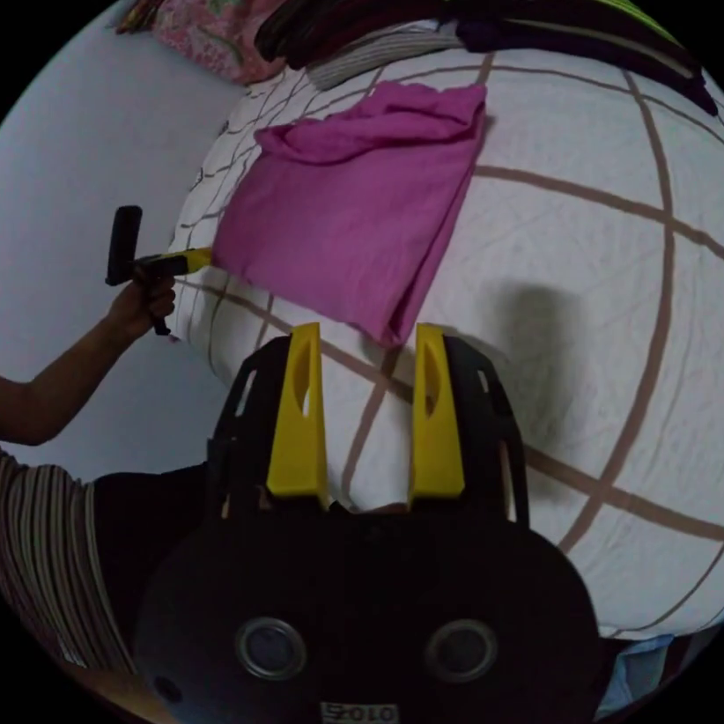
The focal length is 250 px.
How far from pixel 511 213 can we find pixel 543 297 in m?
0.085

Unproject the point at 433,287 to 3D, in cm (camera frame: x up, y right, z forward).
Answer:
(7.2, 6.9, 22.8)

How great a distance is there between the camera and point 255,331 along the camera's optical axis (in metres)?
0.406

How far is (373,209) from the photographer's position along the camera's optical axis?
245 millimetres

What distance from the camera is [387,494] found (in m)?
0.249

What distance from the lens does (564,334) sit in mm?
159

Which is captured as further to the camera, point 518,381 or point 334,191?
point 334,191

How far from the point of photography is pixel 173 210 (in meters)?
0.792

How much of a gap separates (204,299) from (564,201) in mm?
752

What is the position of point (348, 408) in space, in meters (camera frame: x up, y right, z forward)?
(-0.053, -0.016, 0.282)

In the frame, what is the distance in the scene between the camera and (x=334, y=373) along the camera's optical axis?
0.296 meters

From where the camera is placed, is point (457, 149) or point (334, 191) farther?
point (334, 191)

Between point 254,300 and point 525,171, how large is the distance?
1.439 feet

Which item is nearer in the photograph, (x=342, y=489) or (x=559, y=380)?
(x=559, y=380)

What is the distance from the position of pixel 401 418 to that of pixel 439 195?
0.230 m

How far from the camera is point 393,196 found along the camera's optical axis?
231mm

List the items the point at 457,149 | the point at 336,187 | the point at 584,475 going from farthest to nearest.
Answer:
the point at 336,187 > the point at 457,149 > the point at 584,475

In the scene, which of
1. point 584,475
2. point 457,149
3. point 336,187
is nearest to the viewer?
point 584,475

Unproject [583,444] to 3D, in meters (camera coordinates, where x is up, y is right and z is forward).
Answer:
(-0.067, 0.178, 0.145)

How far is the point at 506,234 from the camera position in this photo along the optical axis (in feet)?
0.606

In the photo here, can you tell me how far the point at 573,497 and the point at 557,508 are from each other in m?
0.017

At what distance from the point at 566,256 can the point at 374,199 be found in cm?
20.4

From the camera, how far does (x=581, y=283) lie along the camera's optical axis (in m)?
0.148
